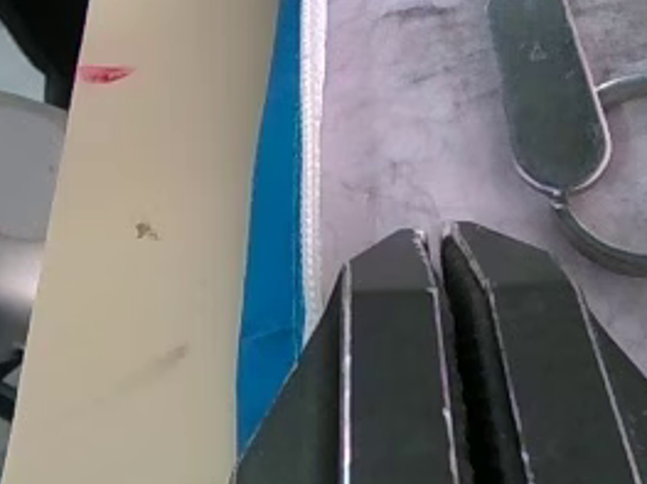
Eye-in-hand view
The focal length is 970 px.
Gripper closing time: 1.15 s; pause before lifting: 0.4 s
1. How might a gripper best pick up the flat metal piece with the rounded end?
Pinch it gently across its narrow sides.
2. So how far is point x=198, y=190 from the point at x=274, y=229?
It comes to 1.7 cm.
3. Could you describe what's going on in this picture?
A dark two-fingered gripper points into the scene from the bottom, with its fingers close together. Beneath it is a pale, greyish-pink surface with dark scuffs, edged by a white strip and a blue band beside a beige surface. A flat metal piece with rounded ends and a curved metal part sit at the upper right.
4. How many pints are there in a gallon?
Eight pints
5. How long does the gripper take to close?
1.15 s
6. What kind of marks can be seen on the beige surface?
It has a red smear near the top, a small dark speck and a faint greyish smudge lower down.
